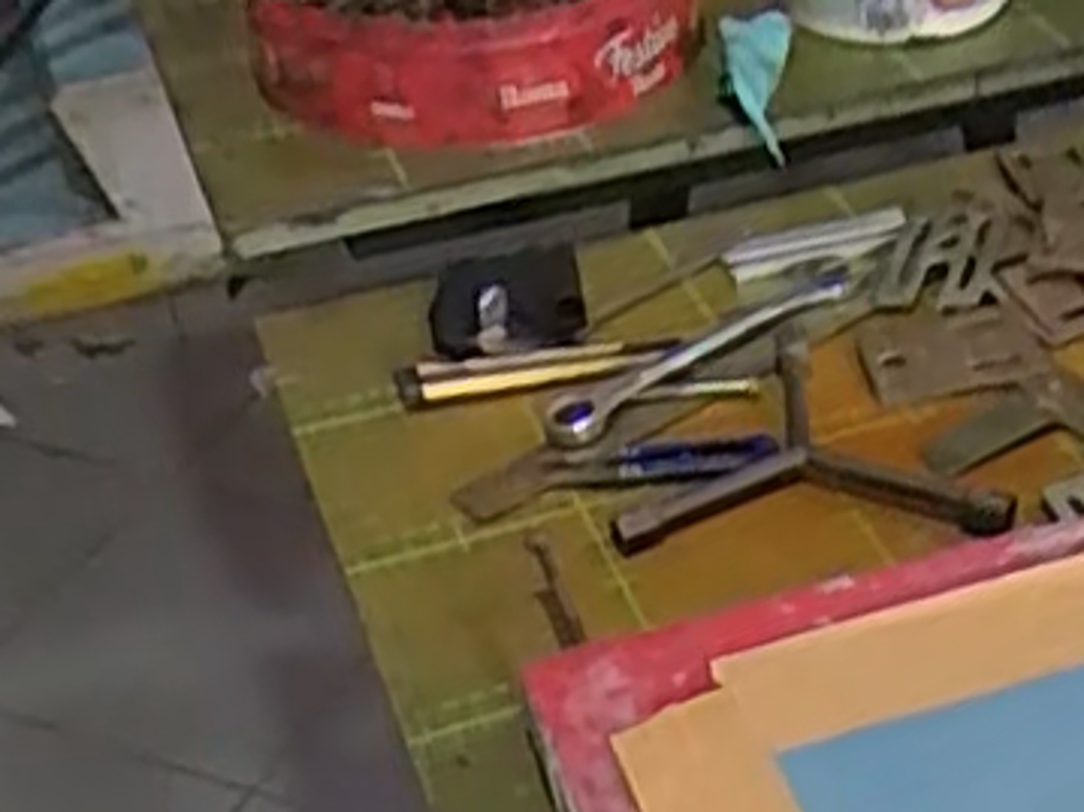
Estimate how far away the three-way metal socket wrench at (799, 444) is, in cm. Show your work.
Edges: (609, 525), (1016, 502)
Physical size across the line of sight ≈ 17.5 cm
Size in pixels = √((1016 - 609)² + (525 - 502)²) = 408 px
Focal length ≈ 1760 px
Depth = focal length × physical size / size in pixels = 1760 × 17.5 / 408 = 75.5 cm
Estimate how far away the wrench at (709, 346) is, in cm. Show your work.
Edges: (545, 435), (854, 282)
Physical size across the line of sight ≈ 15.7 cm
Size in pixels = √((854 - 545)² + (435 - 282)²) = 345 px
Depth = focal length × physical size / size in pixels = 1760 × 15.7 / 345 = 80.1 cm
